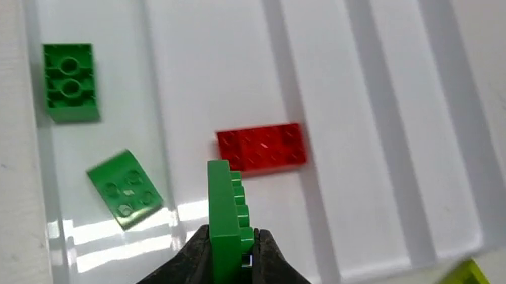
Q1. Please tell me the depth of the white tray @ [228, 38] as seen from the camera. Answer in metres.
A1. about 0.317 metres

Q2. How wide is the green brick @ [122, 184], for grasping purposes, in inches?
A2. about 1.2 inches

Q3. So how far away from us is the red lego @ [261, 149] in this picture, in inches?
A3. about 11.2 inches

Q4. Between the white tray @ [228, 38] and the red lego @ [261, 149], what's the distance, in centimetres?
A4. about 10.2 centimetres

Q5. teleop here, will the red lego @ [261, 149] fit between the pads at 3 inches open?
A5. yes

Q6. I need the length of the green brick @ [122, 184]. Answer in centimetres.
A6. about 4.5 centimetres

